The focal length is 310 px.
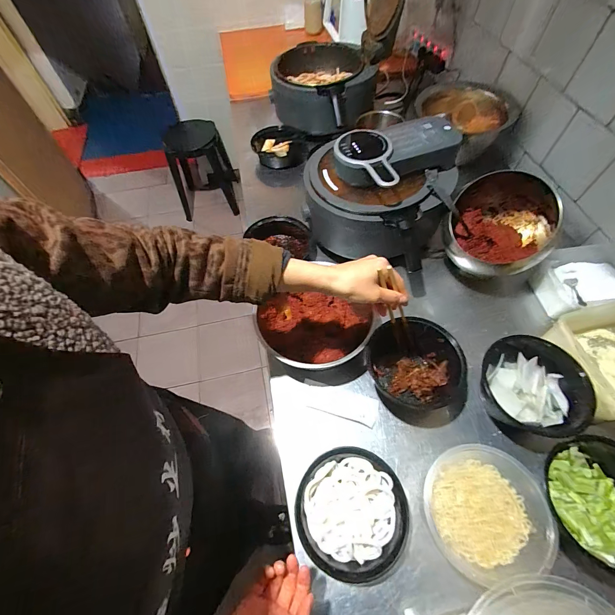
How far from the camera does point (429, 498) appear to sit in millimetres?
477

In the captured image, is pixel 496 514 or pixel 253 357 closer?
pixel 496 514

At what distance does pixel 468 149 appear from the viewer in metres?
0.87

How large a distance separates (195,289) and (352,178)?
17.02 inches

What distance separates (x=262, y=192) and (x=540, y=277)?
1.83m

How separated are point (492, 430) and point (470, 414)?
1.74 inches

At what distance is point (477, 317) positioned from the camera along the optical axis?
27.59 inches

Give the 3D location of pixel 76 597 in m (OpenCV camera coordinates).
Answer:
(-0.114, 0.143, 0.154)

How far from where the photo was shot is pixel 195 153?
5.495 ft

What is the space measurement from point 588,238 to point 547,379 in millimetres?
441

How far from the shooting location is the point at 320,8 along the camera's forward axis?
1353 mm

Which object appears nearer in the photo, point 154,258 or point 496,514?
point 154,258

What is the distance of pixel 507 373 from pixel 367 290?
1.132 ft

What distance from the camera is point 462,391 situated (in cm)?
57.5

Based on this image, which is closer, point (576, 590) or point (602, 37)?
point (576, 590)

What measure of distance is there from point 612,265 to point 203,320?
1591 millimetres

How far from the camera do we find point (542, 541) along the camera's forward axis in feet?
1.46

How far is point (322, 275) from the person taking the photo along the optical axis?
16.69 inches

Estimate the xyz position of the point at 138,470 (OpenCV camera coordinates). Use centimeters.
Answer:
(-11.4, 11.0, 21.0)

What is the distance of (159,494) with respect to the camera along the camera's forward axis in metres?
0.22

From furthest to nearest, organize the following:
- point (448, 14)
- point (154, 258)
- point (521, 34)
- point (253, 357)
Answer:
point (253, 357), point (448, 14), point (521, 34), point (154, 258)

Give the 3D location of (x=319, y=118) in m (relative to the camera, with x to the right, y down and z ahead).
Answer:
(0.039, -0.591, 0.976)

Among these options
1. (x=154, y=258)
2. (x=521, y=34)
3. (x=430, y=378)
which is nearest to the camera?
(x=154, y=258)
